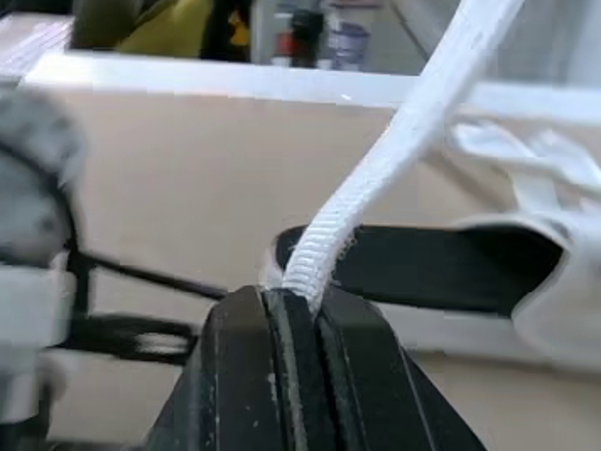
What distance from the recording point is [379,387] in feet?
0.22

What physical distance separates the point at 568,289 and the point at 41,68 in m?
0.54

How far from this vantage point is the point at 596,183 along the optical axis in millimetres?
406

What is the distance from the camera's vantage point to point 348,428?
2.50 inches

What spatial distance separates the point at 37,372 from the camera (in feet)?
0.42

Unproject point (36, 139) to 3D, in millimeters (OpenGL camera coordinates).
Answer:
(-90, 29, -218)

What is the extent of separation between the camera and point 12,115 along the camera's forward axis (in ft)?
0.71

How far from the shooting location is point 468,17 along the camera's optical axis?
83 mm

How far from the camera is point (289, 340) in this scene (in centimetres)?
7.4

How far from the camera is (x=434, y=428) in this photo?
6.7 centimetres

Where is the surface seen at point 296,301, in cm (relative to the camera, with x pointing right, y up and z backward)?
(-0.1, -0.9, -8.2)

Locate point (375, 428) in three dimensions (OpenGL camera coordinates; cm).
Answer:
(0.7, -1.9, -6.4)

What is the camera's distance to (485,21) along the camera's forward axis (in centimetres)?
7.9
